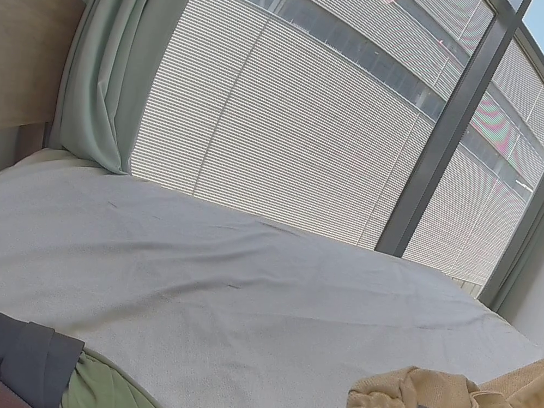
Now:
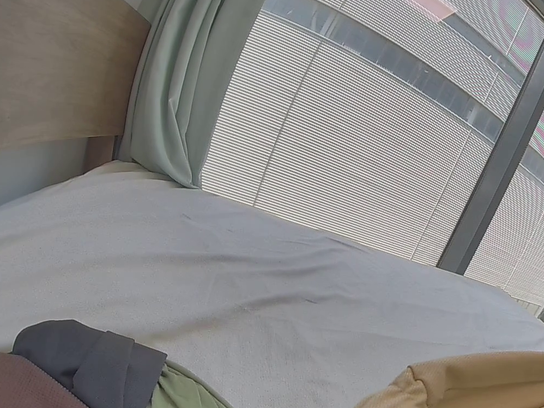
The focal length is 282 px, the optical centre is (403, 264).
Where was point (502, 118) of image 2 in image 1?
[446, 101]
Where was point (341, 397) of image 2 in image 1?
[256, 379]
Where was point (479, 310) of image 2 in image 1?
[413, 291]
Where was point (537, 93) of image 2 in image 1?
[478, 78]
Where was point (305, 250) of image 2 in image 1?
[233, 235]
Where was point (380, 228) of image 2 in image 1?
[316, 212]
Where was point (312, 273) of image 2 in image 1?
[237, 258]
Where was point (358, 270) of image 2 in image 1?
[288, 254]
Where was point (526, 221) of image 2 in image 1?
[464, 204]
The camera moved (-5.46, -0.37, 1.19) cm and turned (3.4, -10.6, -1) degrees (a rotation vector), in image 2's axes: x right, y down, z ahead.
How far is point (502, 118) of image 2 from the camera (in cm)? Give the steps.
Same point in image 1: (446, 101)
Lens distortion: too large to triangulate
Depth by eye ≈ 142.6 cm
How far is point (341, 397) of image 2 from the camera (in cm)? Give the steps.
Same point in image 1: (256, 379)
Lens distortion: too large to triangulate
Depth by eye ≈ 34.8 cm
